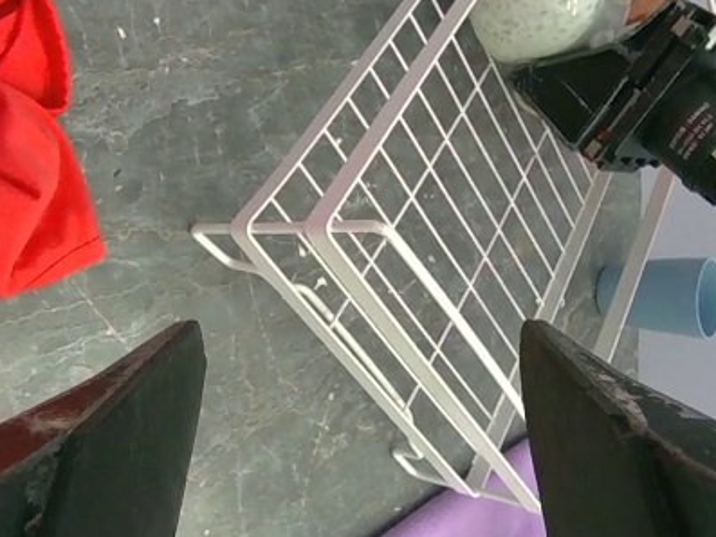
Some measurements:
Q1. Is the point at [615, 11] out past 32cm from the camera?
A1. yes

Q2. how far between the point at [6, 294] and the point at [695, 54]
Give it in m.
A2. around 0.342m

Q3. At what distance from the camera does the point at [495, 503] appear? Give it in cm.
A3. around 56.8cm

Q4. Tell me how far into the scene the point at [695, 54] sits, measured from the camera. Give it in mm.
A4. around 353mm

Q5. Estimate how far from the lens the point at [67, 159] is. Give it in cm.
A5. around 30.3cm

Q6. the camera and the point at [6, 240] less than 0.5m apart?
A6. yes

